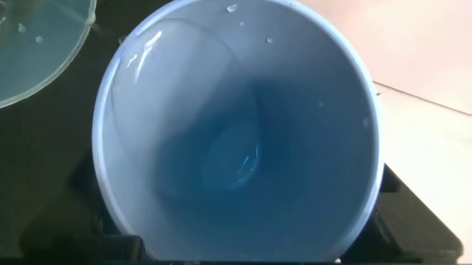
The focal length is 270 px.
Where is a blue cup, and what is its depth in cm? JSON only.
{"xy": [252, 65], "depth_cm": 10.5}
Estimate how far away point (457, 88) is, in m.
0.334
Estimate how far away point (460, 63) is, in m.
0.324
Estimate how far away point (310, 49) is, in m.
0.084
